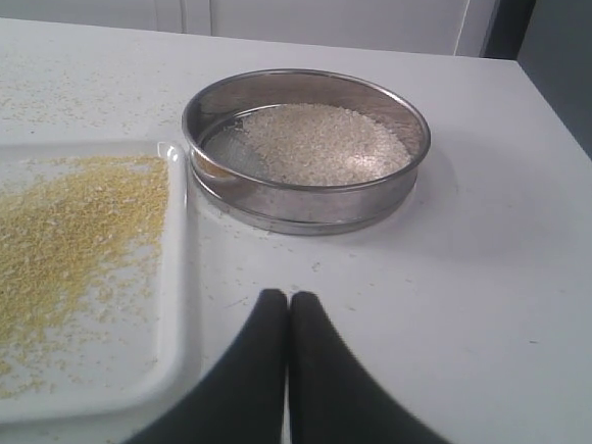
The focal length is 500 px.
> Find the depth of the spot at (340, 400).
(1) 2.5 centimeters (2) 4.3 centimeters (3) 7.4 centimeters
(3)
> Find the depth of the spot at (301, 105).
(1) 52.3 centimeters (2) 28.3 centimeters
(1)
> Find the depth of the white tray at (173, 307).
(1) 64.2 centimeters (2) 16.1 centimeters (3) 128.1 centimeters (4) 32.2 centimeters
(4)
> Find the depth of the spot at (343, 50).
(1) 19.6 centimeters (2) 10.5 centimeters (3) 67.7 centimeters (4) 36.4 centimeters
(3)
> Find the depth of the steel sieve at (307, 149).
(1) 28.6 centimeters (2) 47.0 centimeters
(2)
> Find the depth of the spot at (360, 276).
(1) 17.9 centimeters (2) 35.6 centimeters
(2)
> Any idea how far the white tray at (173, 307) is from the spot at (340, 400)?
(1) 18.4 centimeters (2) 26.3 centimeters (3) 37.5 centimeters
(2)
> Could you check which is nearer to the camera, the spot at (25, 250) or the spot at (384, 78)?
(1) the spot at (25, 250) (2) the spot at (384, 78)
(1)
